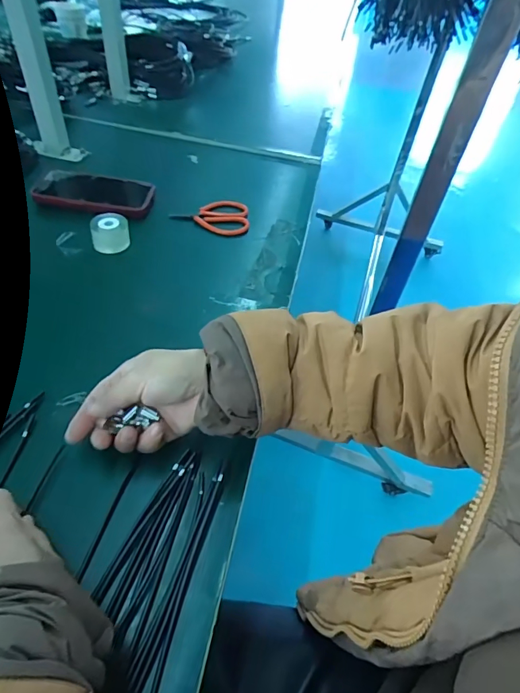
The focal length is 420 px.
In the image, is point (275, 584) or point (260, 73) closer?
point (275, 584)

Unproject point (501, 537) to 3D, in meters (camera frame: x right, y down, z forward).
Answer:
(0.102, 0.081, 0.177)

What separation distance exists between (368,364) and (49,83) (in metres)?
0.686

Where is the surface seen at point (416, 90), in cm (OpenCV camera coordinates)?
(91.1, -149.0, 242.4)

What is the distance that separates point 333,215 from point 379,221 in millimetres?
204

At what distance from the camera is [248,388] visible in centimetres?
31.1

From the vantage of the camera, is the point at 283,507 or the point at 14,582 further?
the point at 283,507

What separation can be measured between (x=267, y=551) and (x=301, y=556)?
0.273 feet

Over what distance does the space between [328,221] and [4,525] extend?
1.845 meters

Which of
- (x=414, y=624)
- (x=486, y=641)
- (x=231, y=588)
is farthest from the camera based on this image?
(x=231, y=588)

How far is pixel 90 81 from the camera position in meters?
0.898

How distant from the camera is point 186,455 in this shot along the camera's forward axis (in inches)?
14.49

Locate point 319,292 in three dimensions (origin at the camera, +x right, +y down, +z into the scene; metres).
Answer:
(0.303, -0.274, 2.123)

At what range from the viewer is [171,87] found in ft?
3.006

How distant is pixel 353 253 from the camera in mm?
1959

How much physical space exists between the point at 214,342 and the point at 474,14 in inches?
40.38

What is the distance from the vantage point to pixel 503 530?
7.01 inches

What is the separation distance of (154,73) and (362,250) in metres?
1.262

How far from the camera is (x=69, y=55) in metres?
0.947

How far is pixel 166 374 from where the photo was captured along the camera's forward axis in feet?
1.064

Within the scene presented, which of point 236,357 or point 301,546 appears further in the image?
point 301,546

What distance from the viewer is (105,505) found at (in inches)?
13.76

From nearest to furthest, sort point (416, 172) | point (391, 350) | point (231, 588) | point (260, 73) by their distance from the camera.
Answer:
1. point (391, 350)
2. point (231, 588)
3. point (260, 73)
4. point (416, 172)
